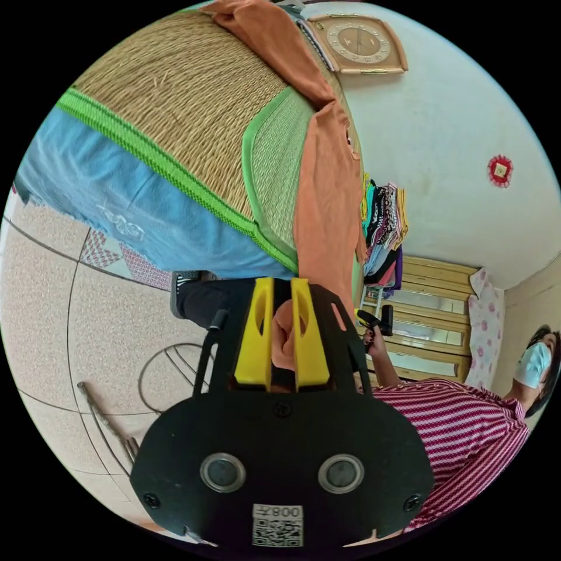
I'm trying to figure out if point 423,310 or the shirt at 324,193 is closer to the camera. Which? shirt at 324,193
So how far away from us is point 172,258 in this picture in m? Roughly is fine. 0.28
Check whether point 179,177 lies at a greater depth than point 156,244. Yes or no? no
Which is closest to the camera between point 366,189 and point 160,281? point 160,281
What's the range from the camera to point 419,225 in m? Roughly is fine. 1.41
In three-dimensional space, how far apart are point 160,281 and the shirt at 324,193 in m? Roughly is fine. 0.80
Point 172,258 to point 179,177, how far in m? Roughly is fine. 0.22
